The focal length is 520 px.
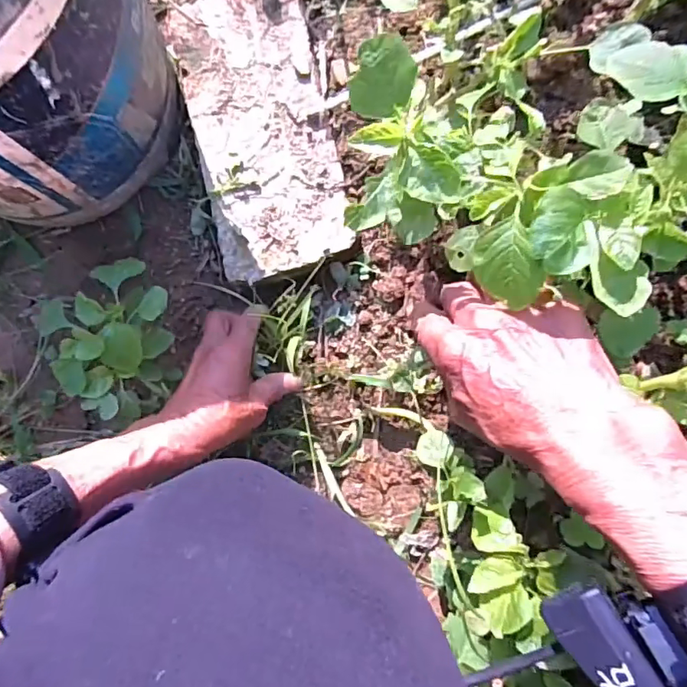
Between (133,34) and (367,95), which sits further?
(133,34)

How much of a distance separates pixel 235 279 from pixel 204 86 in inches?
6.47

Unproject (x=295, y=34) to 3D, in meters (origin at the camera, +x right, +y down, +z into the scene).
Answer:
(-0.042, -0.254, 0.439)

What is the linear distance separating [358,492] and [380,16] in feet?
1.323

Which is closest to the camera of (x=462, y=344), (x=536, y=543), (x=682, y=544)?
(x=682, y=544)

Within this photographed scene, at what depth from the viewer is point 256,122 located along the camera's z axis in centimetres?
43.4

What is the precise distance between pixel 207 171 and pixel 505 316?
285 mm

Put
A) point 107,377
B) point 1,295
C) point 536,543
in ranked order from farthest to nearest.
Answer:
1. point 1,295
2. point 536,543
3. point 107,377

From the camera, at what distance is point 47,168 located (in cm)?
35.9

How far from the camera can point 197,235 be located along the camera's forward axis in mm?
466

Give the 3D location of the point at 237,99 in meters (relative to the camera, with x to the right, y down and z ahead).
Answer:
(-0.089, -0.202, 0.435)

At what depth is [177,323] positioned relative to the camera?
462 millimetres

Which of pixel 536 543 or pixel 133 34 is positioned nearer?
pixel 133 34

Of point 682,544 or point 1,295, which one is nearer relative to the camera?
point 682,544

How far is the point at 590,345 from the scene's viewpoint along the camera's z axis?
0.268m

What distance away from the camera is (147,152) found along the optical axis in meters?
0.434

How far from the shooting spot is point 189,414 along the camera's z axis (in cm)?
35.1

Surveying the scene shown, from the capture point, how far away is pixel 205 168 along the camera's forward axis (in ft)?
1.433

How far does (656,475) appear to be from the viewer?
22.4 centimetres

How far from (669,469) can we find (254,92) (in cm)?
39.1

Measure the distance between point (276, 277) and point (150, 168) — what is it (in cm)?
15.5

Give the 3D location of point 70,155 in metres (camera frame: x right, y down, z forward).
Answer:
(-0.196, -0.134, 0.360)
